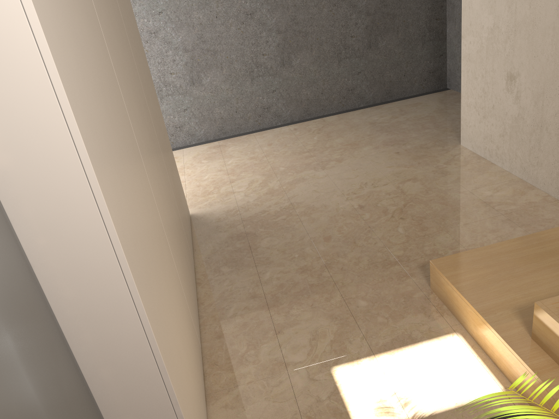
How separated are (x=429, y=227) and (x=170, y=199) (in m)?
1.63

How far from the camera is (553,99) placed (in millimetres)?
2971

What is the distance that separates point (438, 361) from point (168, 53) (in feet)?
13.5

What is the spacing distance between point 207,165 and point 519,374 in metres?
3.50

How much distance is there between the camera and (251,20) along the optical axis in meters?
5.03

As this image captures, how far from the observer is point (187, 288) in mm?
2449

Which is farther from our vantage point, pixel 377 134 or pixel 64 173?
pixel 377 134

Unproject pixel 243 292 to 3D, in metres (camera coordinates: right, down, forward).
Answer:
(-0.21, 0.48, 2.80)

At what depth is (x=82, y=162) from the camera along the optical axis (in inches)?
44.4

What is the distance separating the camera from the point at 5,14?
3.20 feet

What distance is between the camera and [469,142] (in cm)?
404

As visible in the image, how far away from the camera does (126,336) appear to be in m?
1.36

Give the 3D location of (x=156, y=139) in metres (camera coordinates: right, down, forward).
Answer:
(-0.68, -0.38, 2.68)

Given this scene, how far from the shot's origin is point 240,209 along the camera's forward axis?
3767 mm

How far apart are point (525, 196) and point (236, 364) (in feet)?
7.33

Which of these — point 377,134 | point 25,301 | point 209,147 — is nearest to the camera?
point 25,301

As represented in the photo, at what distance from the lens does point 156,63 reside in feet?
16.5

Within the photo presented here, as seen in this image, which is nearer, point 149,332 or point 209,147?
point 149,332

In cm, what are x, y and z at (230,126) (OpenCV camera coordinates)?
(-56, -94, 545)

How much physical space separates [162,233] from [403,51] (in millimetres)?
4384

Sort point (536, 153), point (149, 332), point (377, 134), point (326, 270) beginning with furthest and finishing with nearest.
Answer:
point (377, 134) > point (536, 153) > point (326, 270) > point (149, 332)

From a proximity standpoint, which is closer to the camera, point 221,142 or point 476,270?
point 476,270

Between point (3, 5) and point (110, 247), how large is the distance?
1.92 feet
